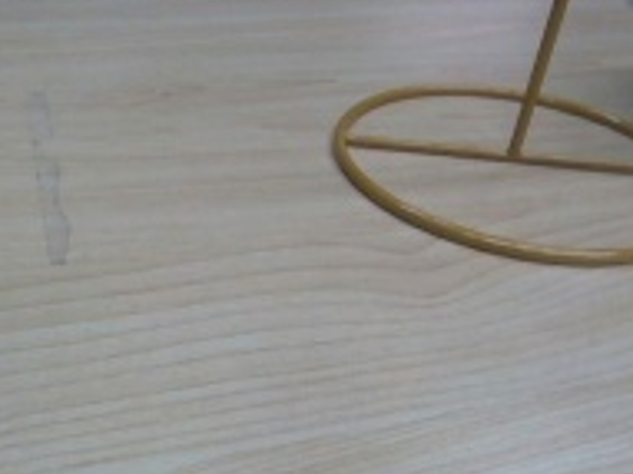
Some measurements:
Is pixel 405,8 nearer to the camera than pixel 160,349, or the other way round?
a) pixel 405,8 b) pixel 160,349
b
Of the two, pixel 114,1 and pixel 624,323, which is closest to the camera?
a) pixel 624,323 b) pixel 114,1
a
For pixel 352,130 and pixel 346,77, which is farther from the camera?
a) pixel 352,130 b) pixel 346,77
b
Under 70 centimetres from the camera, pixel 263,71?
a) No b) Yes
b
